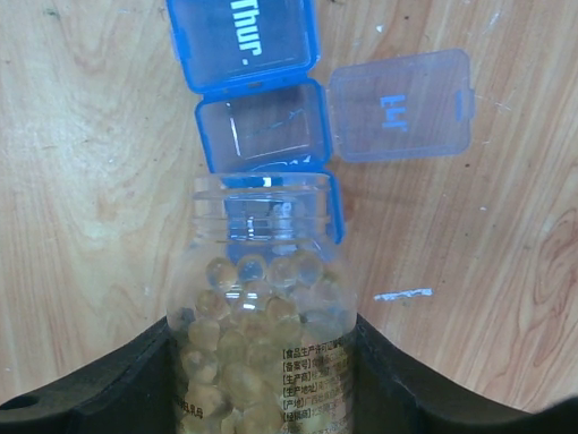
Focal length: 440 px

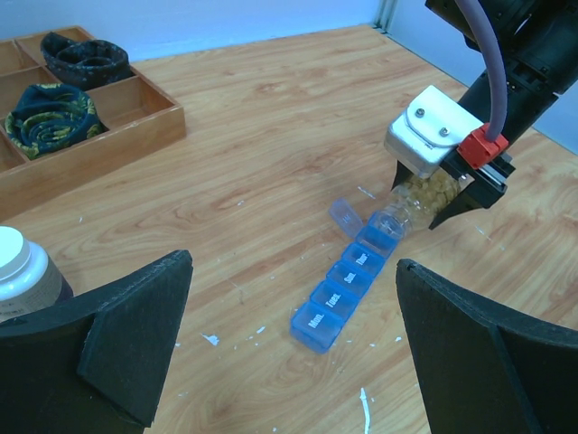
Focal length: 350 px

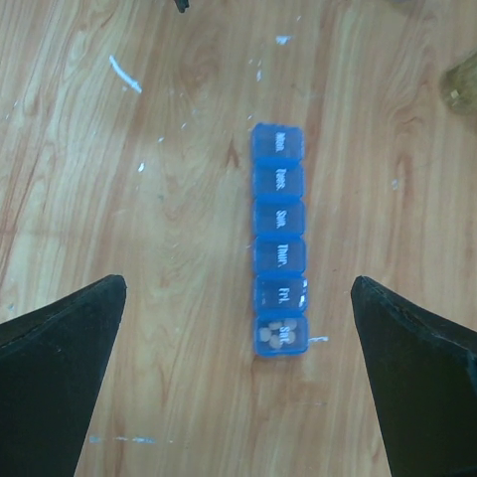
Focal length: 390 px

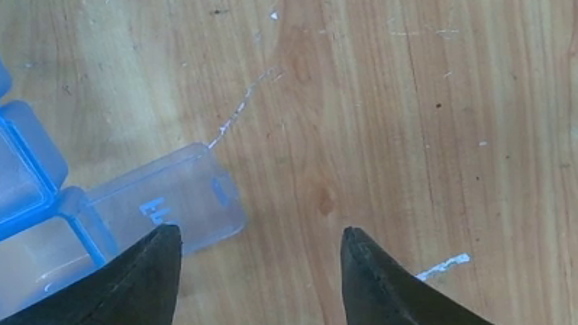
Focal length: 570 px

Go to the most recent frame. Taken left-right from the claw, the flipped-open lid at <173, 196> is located one inch left.
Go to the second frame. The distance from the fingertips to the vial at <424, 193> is nine inches.
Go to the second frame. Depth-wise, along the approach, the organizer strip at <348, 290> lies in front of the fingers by three inches.
